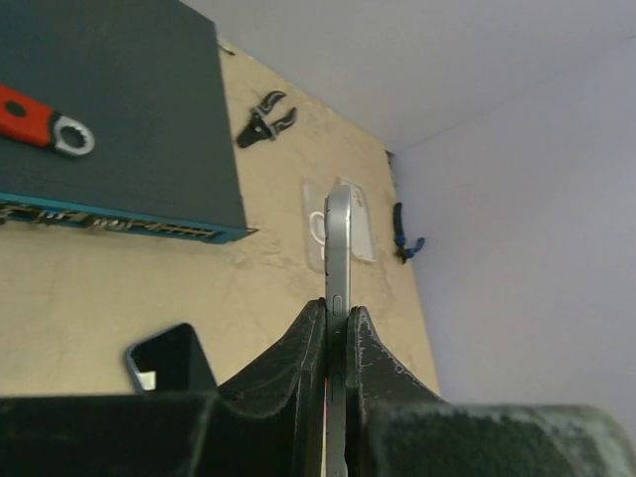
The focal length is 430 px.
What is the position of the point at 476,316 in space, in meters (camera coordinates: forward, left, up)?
(0.846, -0.326, -0.160)

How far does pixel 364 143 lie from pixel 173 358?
0.630m

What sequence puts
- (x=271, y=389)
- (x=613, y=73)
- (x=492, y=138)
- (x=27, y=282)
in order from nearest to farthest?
(x=271, y=389)
(x=27, y=282)
(x=613, y=73)
(x=492, y=138)

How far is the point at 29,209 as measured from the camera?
33.7 centimetres

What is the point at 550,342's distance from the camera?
747mm

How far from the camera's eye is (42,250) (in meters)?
0.364

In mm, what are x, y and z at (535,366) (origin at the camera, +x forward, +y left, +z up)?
(757, -407, -239)

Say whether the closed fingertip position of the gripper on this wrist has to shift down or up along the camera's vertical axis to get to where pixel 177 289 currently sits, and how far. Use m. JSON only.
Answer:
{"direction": "down", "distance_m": 0.026}

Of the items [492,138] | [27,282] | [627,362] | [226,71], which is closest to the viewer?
[27,282]

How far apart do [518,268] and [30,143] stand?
2.558 feet

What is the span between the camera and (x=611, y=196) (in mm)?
722

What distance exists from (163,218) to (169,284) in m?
0.072

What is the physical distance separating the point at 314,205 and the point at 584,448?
0.656 m

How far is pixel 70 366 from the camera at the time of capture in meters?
0.351

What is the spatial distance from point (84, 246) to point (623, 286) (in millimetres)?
793

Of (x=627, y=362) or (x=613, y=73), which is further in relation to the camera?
(x=613, y=73)

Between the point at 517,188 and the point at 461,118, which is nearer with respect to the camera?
the point at 517,188

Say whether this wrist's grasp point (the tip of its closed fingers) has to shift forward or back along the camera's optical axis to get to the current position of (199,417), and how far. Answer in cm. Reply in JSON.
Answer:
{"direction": "back", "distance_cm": 11.2}

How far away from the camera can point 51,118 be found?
13.56 inches

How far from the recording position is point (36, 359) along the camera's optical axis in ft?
1.104

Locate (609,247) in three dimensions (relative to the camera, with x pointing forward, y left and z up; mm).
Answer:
(710, -522, -17)

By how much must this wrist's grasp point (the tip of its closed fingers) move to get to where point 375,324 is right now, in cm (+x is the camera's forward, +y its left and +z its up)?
(56.1, -8.9, -11.8)

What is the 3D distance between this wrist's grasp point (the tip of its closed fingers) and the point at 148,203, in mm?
304

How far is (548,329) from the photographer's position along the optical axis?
0.754 metres

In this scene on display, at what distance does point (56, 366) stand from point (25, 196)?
5.08 inches

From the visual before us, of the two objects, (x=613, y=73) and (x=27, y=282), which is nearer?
(x=27, y=282)

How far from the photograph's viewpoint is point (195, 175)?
17.90 inches
